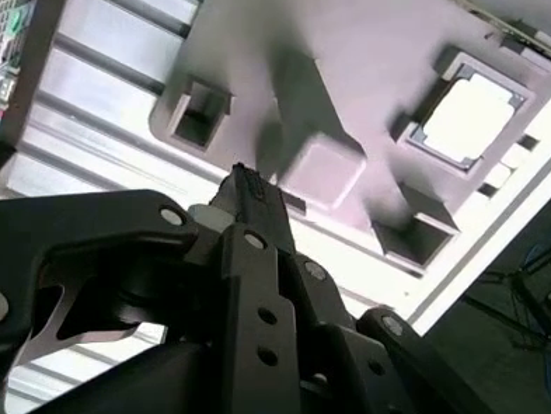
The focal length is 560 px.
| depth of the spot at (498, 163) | 0.40 meters |
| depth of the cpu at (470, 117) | 0.36 meters |
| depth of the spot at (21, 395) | 0.47 meters |
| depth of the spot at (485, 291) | 1.40 meters |
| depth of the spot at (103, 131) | 0.37 meters |
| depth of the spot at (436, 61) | 0.35 meters |
